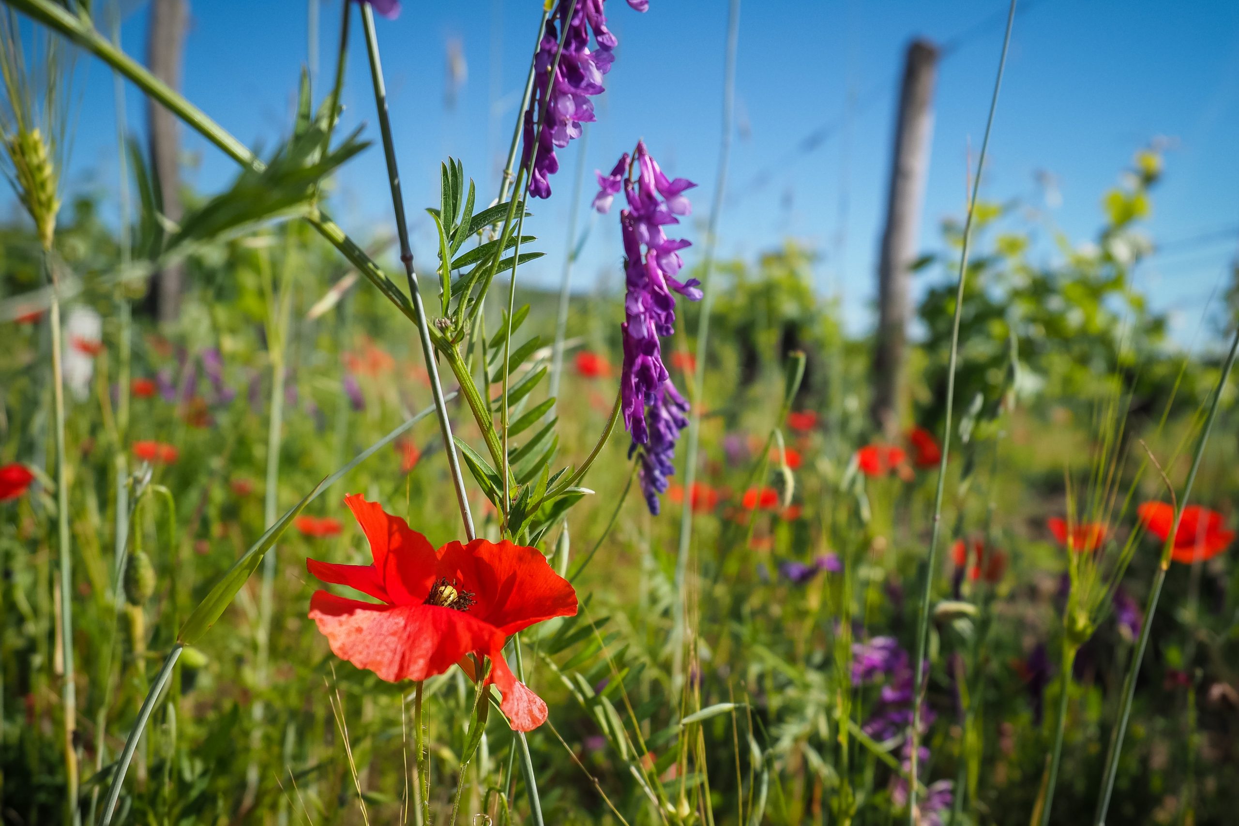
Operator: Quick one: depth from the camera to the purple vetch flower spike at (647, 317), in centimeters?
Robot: Around 20.8 cm
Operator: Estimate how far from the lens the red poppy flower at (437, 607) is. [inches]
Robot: Around 7.8 in
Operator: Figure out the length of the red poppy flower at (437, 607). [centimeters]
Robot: Around 6.7 cm
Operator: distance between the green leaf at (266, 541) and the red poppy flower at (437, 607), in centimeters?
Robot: Around 4.2 cm
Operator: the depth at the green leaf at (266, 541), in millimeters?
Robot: Around 187 mm
